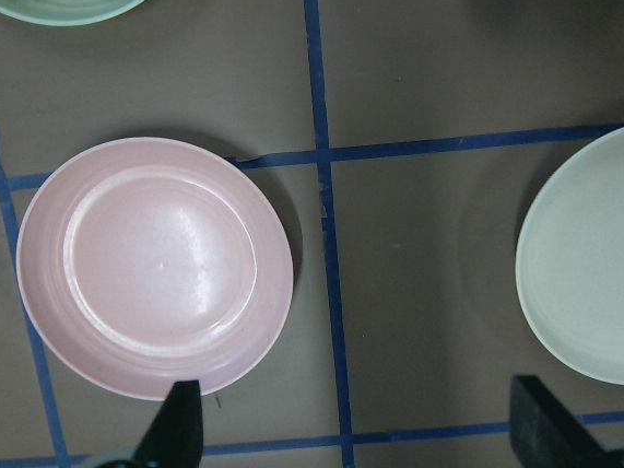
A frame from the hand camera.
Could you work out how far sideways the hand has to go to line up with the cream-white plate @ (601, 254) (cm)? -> right: 20.4
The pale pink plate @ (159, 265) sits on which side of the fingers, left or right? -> left
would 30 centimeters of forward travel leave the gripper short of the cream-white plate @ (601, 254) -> Nope
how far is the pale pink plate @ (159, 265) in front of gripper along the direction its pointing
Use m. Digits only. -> 0.230
